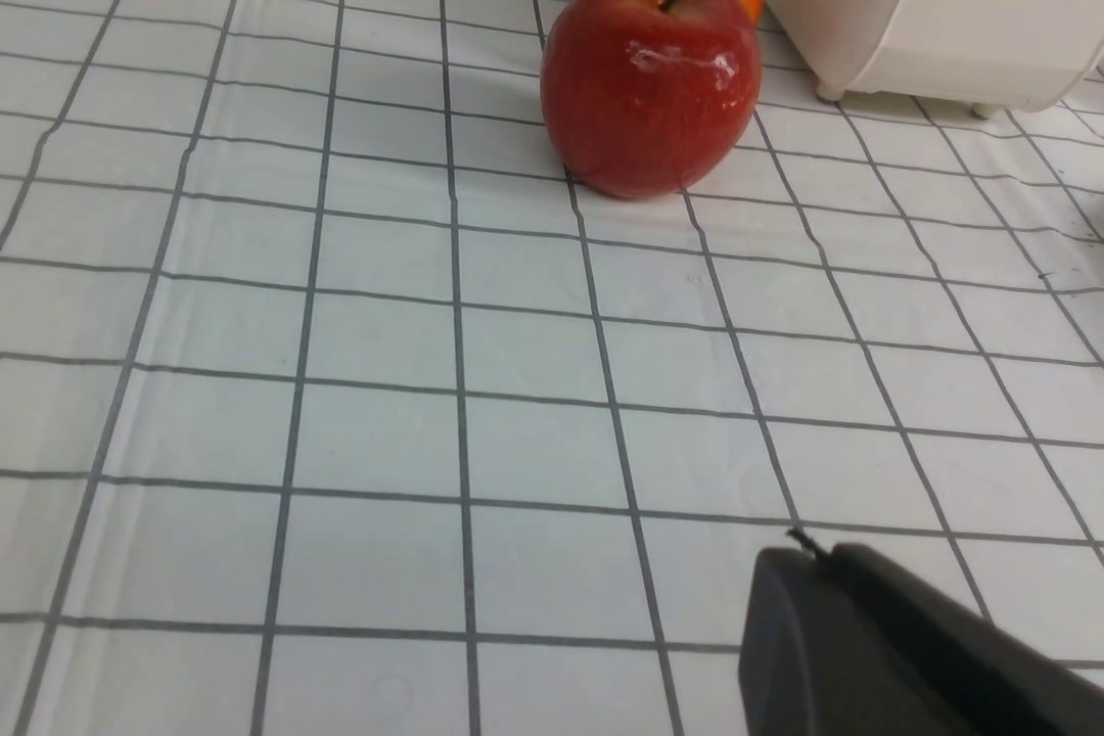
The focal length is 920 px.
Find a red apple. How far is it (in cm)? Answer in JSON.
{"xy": [649, 97], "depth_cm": 31.6}
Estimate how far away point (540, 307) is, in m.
0.31
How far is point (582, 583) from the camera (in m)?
0.23
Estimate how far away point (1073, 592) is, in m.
0.26
